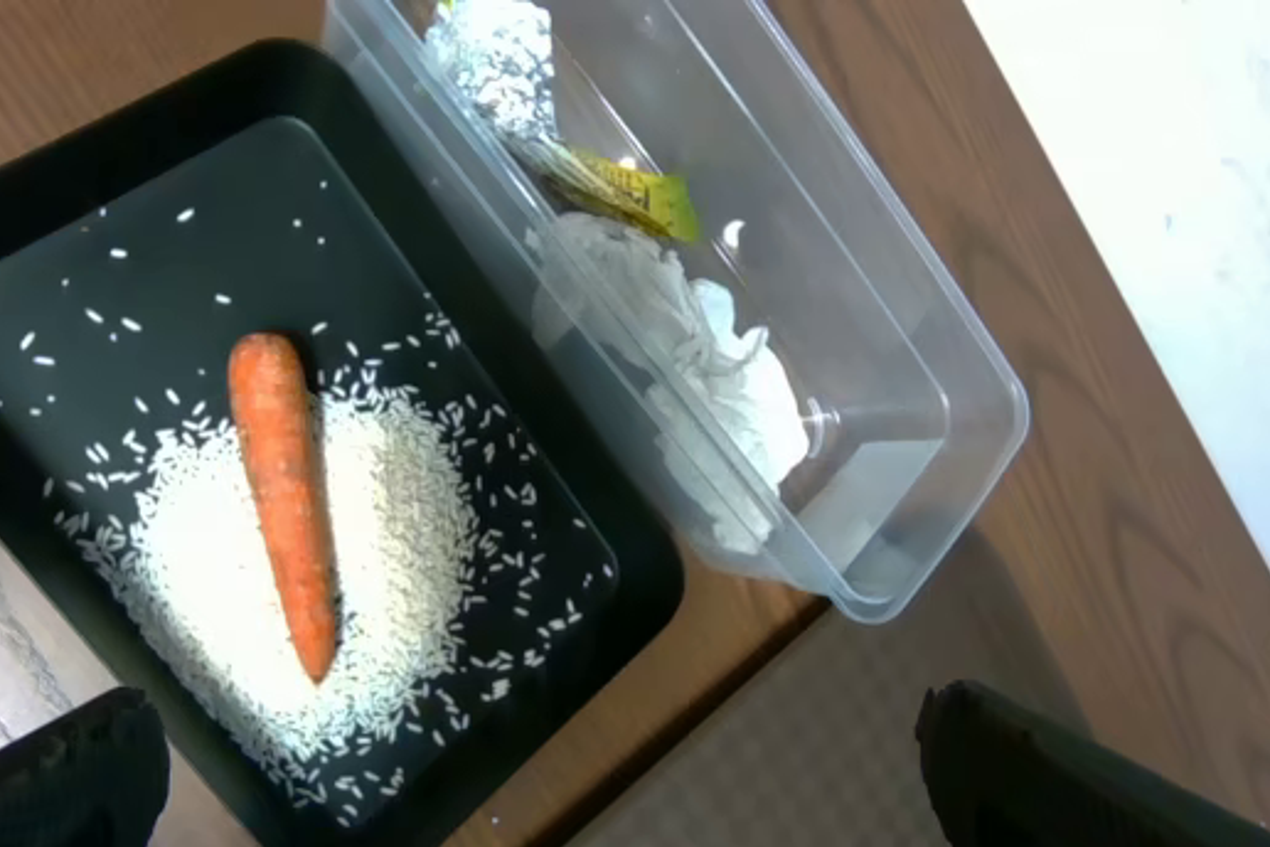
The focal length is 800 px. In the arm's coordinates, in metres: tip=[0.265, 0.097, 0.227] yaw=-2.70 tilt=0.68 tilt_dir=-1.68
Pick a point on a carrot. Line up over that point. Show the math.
Carrot: pixel (267, 368)
Where the gripper would land: (302, 594)
Offset right in the picture ≈ -0.016 m
Offset up in the picture ≈ 0.082 m
Picture right, in the arm's axes = (cos(yaw), sin(yaw)) = (cos(-2.70), sin(-2.70)) = (-0.904, -0.427)
Picture up, in the arm's axes = (-sin(yaw), cos(yaw)) = (0.427, -0.904)
Move = offset right × picture right + offset up × picture up = -0.016 × (-0.904, -0.427) + 0.082 × (0.427, -0.904) = (0.049, -0.067) m
Goal = tip + move = (0.265, 0.097) + (0.049, -0.067) = (0.314, 0.030) m
Distance to move = √(0.049² + (-0.067)²) = 0.083 m
Lined up already (within 0.02 m)? 0.083 ≥ 0.02, so no
